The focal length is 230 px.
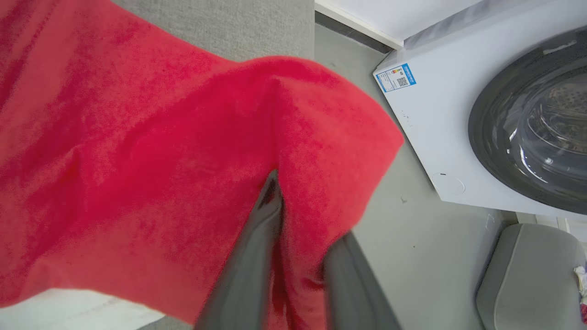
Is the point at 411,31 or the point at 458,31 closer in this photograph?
the point at 458,31

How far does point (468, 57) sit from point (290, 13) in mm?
544

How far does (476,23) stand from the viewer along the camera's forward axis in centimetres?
46.4

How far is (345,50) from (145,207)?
698mm

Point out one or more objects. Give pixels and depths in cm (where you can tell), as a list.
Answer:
- white washing machine (458, 114): 57.9 cm
- garment (138, 160): 12.6 cm
- grey seat (527, 275)

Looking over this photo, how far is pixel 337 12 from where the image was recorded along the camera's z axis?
1.997ft

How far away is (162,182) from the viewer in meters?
0.126

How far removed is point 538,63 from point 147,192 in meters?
0.652

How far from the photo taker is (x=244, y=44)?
0.157 meters

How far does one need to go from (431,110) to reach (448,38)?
184 mm

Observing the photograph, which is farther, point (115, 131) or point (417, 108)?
point (417, 108)

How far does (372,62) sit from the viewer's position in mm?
720

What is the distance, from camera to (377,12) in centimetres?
58.8

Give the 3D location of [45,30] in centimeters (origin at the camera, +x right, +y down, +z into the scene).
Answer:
(-12.5, -6.6, 10.5)

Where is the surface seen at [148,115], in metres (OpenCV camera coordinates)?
(-0.081, -0.026, 0.126)

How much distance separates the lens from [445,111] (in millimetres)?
605

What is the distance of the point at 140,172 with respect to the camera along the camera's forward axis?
12.6cm

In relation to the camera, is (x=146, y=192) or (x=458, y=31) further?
(x=458, y=31)
